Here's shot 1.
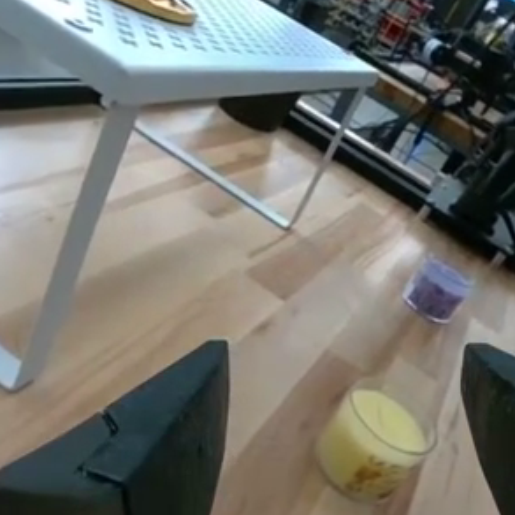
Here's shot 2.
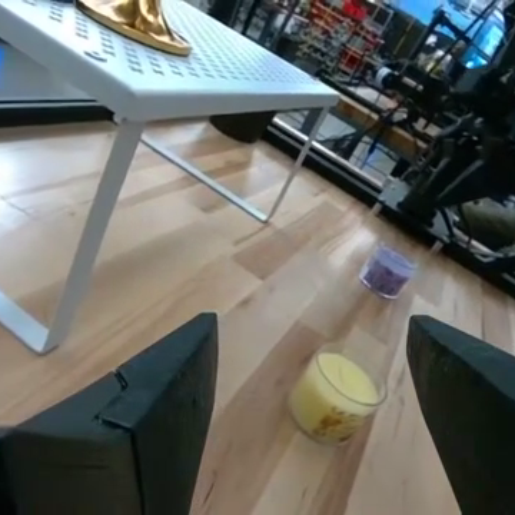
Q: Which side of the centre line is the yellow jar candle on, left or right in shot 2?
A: right
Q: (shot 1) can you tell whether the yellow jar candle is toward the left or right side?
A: right
